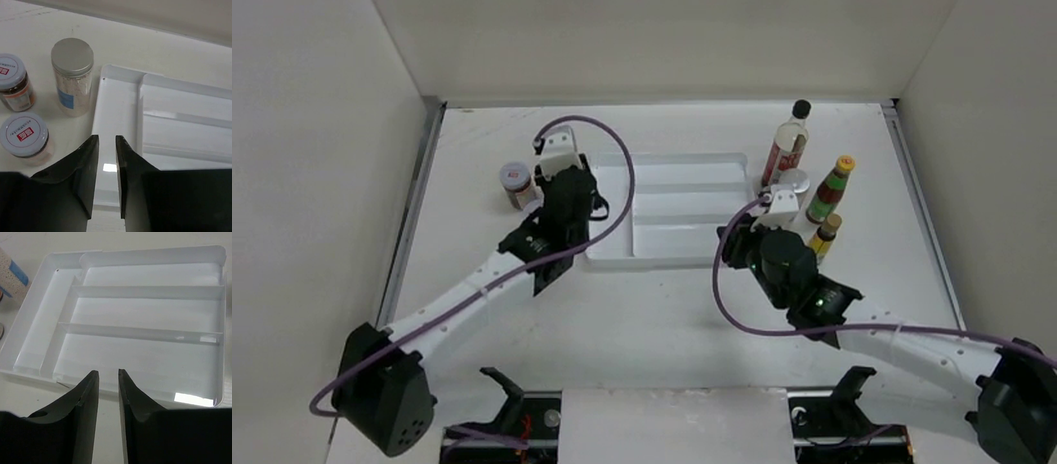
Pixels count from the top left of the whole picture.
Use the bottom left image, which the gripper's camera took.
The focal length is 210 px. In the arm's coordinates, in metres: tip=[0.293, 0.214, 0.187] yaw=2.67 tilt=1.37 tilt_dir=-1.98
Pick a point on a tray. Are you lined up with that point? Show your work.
Tray: at (140, 325)
Spot straight below the gripper: (146, 413)
Error right in the picture: about 0.003 m
Error up in the picture: about 0.143 m
Picture right, in the arm's axes = (cos(yaw), sin(yaw)) = (cos(2.67), sin(2.67)) = (-0.891, 0.454)
Picture up, in the arm's axes = (-sin(yaw), cos(yaw)) = (-0.454, -0.891)
Move = error right * picture right + error up * picture up = 0.003 * (-0.891, 0.454) + 0.143 * (-0.454, -0.891) = (-0.068, -0.126) m
Target = tip + move = (0.293, 0.214) + (-0.068, -0.126) = (0.225, 0.088) m
Length of the move = sqrt((-0.068)^2 + (-0.126)^2) = 0.143 m
Lined up (within 0.02 m)? 0.143 >= 0.02, so no
